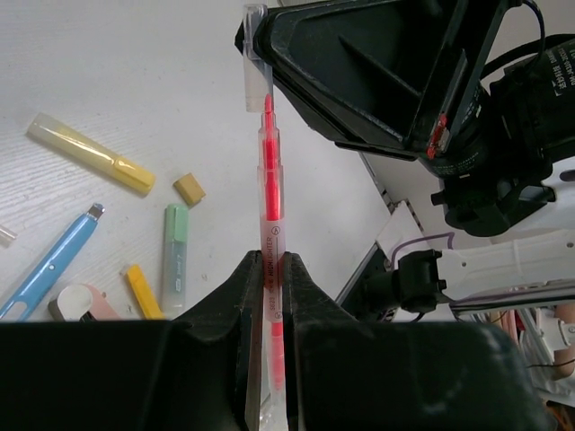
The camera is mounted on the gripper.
In a vertically flipped version of this photo, is the tan eraser on the left or right? left
Stitching this image onto the left end of a panorama, would the tan eraser sit nearer the stitch line than the far edge? no
